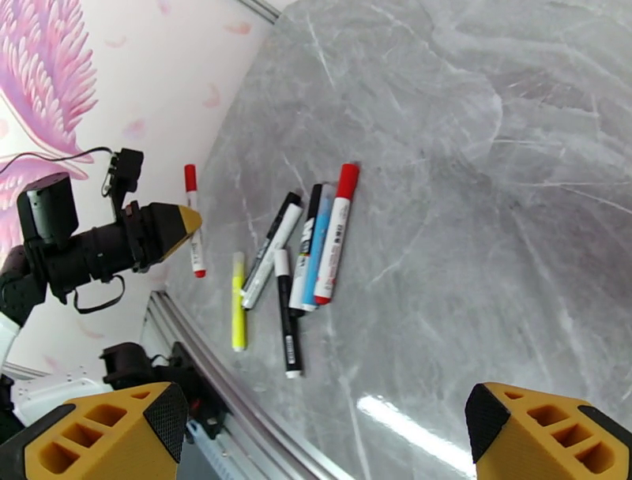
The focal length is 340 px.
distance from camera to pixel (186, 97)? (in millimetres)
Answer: about 629mm
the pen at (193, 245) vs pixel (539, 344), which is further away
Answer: the pen at (193, 245)
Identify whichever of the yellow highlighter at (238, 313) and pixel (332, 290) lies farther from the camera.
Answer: the yellow highlighter at (238, 313)
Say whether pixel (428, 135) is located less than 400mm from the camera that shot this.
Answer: yep
